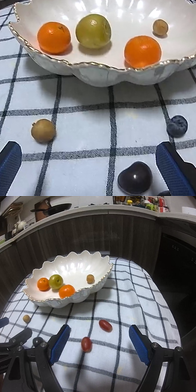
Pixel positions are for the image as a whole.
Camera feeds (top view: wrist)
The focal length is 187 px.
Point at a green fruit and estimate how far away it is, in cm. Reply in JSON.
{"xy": [93, 31], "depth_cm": 22.5}
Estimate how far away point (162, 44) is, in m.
0.26
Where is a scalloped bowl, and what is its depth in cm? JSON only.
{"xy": [174, 69], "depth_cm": 16.2}
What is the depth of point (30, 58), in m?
0.26
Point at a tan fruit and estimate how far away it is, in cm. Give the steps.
Location: (43, 130)
Opposite edges: (36, 120), (51, 141)
Size in the image = √((51 - 36)² + (141 - 120)²) = 26 px
Real size ≈ 2.4 cm
Distance from the camera = focal length · real size / size in the image = 187 · 2.4 / 26 = 17.3 cm
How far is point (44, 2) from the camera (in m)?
0.29
